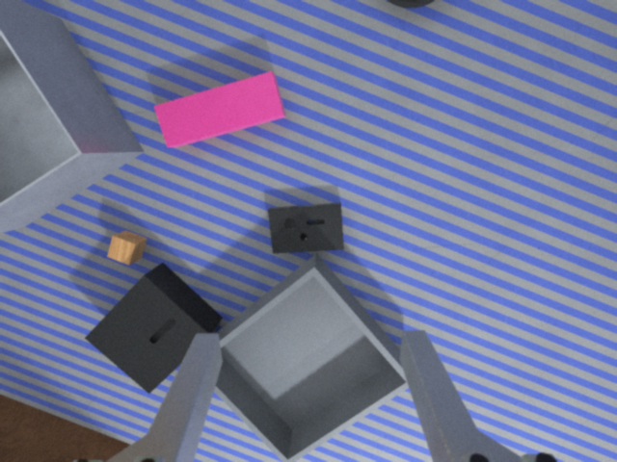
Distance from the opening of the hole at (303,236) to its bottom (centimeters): 0.7
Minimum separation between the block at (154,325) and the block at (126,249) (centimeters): 1.9
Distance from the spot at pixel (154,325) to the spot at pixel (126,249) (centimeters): 8.0
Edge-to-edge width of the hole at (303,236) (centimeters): 0.7
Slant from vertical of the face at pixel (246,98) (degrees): 90
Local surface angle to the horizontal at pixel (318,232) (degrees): 0
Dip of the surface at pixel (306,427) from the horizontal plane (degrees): 89
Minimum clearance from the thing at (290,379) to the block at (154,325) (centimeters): 0.5
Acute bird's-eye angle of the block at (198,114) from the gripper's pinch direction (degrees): 14
